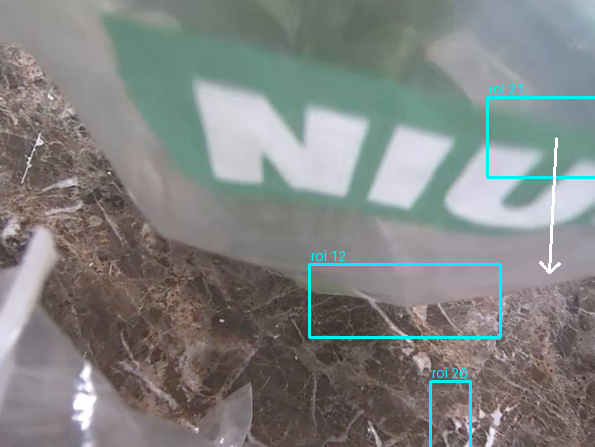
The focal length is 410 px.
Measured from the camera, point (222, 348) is 11.9 in away.
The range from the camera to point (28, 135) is 12.1 in.
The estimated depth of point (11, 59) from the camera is 12.3 in.
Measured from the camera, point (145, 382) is 11.8 in away.
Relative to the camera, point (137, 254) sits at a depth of 12.0 in.
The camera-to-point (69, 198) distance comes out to 12.1 in.
